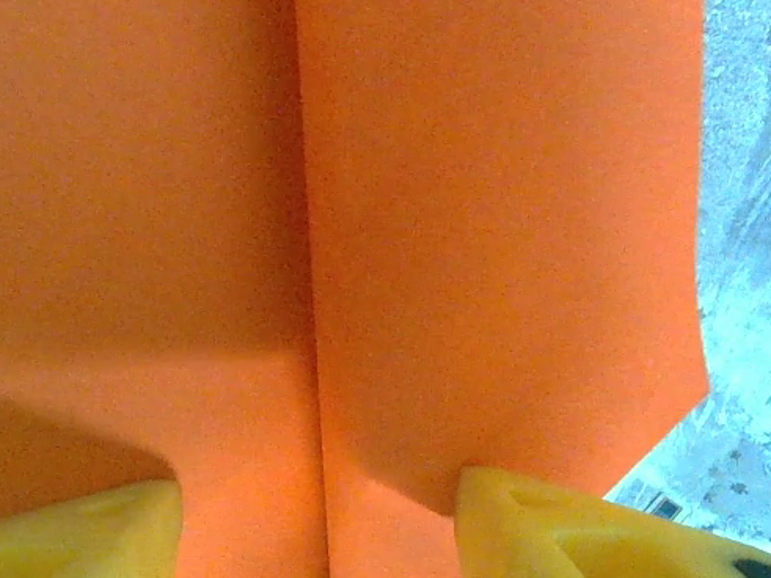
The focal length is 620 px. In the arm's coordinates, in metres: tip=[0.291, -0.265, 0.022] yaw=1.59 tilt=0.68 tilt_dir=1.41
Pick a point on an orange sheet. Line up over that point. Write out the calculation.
Orange sheet: at (101, 310)
Going straight down, the gripper lands at: (269, 462)
Error right in the picture ≈ -0.020 m
Error up in the picture ≈ 0.038 m
Picture right, in the arm's axes = (cos(yaw), sin(yaw)) = (cos(1.59), sin(1.59)) = (-0.019, 1.000)
Picture up, in the arm's axes = (-sin(yaw), cos(yaw)) = (-1.000, -0.019)
Move = error right · picture right + error up · picture up = -0.020 · (-0.019, 1.000) + 0.038 · (-1.000, -0.019) = (-0.038, -0.021) m
New position = tip + move = (0.291, -0.265) + (-0.038, -0.021) = (0.253, -0.286) m
Distance to move = √((-0.038)² + (-0.021)²) = 0.043 m
Lined up to begin with (within 0.02 m)? 0.043 ≥ 0.02, so no
